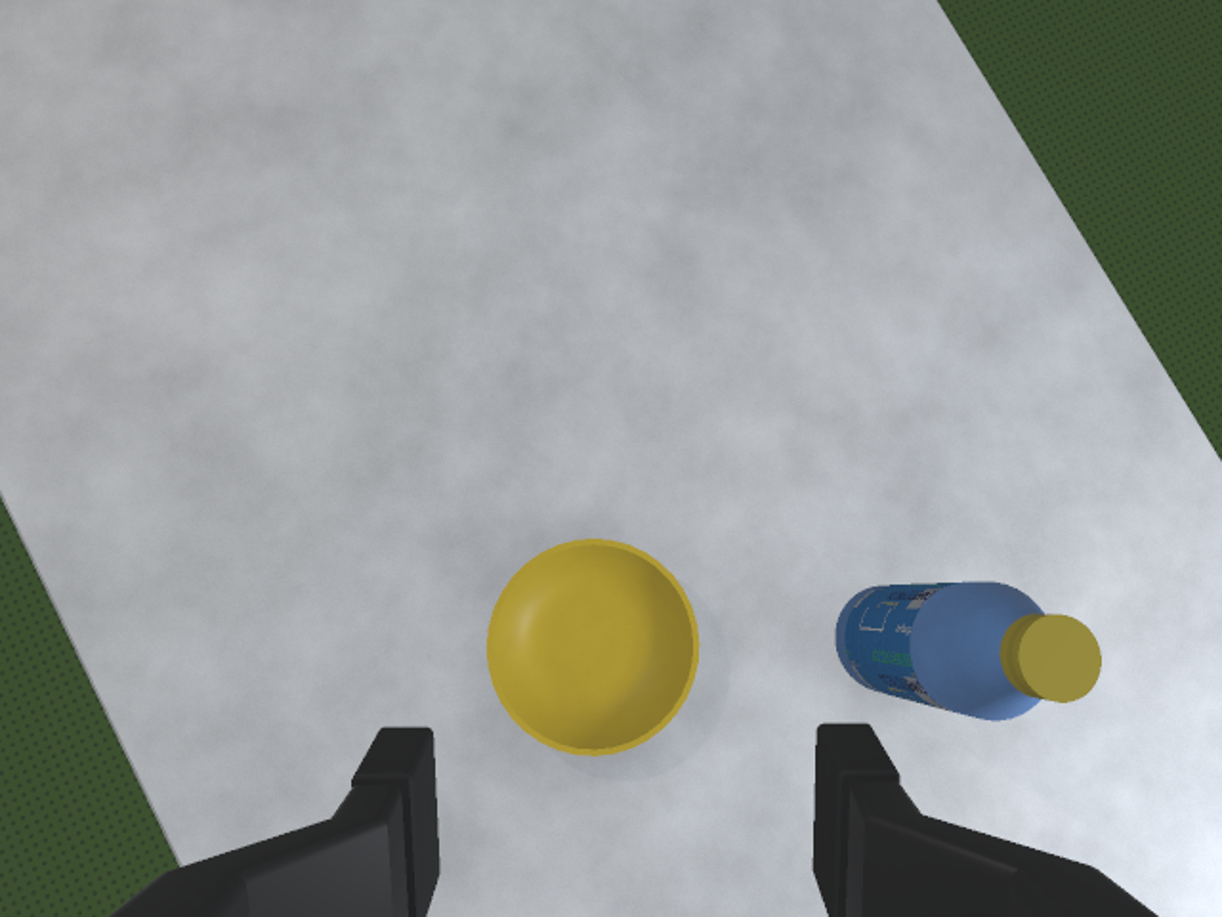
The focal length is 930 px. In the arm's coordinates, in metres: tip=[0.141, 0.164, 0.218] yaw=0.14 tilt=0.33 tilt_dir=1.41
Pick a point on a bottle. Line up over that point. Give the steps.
Bottle: pixel (965, 648)
Spot straight below the gripper: (559, 665)
Offset right in the picture: about 0.148 m
Offset up in the picture: about 0.013 m
Picture right, in the arm's axes = (cos(yaw), sin(yaw)) = (cos(0.14), sin(0.14)) = (0.990, 0.140)
Picture up, in the arm's axes = (-sin(yaw), cos(yaw)) = (-0.140, 0.990)
Move = offset right * picture right + offset up * picture up = 0.148 * (0.990, 0.140) + 0.013 * (-0.140, 0.990) = (0.145, 0.034) m
Target = tip + move = (0.141, 0.164) + (0.145, 0.034) = (0.286, 0.198) m
Distance to move = sqrt(0.145^2 + 0.034^2) = 0.149 m
Already lined up (within 0.02 m)? 0.149 >= 0.02, so no
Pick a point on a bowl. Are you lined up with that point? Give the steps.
Bowl: pixel (592, 646)
Spot straight below the gripper: (559, 665)
Offset right in the picture: about 0.016 m
Offset up in the picture: about 0.009 m
Picture right, in the arm's axes = (cos(yaw), sin(yaw)) = (cos(0.14), sin(0.14)) = (0.990, 0.140)
Picture up, in the arm's axes = (-sin(yaw), cos(yaw)) = (-0.140, 0.990)
Move = offset right * picture right + offset up * picture up = 0.016 * (0.990, 0.140) + 0.009 * (-0.140, 0.990) = (0.015, 0.011) m
Target = tip + move = (0.141, 0.164) + (0.015, 0.011) = (0.156, 0.175) m
Distance to move = sqrt(0.015^2 + 0.011^2) = 0.019 m
Lined up (within 0.02 m)? 0.019 < 0.02, so yes
